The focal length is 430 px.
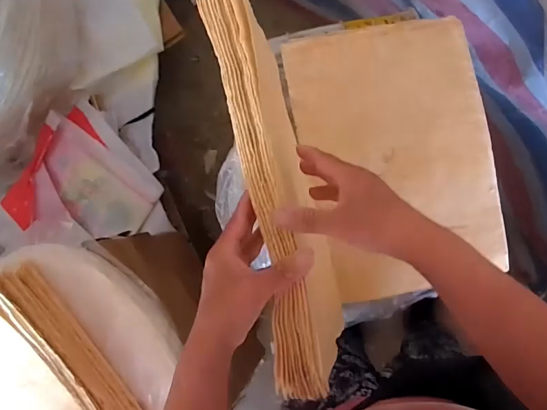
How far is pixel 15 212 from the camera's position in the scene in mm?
1206

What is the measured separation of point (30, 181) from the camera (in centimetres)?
112.3

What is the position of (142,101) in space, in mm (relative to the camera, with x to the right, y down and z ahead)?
(-381, -300, 1164)

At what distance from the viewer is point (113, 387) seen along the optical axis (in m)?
0.609

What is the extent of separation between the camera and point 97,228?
45.34 inches

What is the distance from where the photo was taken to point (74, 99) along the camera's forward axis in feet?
3.721

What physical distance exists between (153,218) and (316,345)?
848 mm

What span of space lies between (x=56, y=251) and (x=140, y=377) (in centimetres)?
25.1

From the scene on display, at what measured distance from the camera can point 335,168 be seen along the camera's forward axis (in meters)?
0.370

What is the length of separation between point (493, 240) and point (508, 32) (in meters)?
0.362

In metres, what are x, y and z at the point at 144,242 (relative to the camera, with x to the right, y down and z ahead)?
(-0.278, 0.076, 0.881)

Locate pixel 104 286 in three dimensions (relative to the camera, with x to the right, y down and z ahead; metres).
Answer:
(-0.273, 0.124, 0.635)

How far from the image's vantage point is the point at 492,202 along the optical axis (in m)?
0.586

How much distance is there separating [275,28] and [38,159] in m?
0.868

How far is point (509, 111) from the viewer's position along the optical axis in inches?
33.28

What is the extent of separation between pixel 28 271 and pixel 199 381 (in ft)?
1.572

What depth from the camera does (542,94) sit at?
2.008ft
